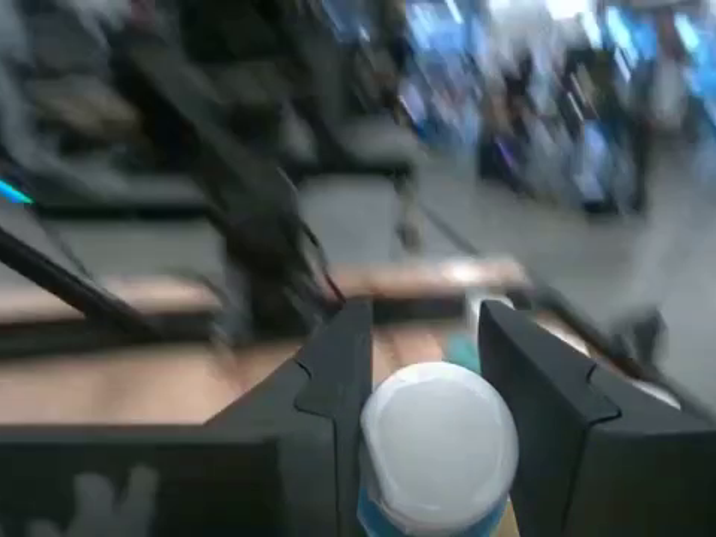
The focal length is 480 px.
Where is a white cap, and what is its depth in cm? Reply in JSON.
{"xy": [434, 416], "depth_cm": 7.4}
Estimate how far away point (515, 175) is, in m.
4.76
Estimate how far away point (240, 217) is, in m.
0.47
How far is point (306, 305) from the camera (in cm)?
56.4
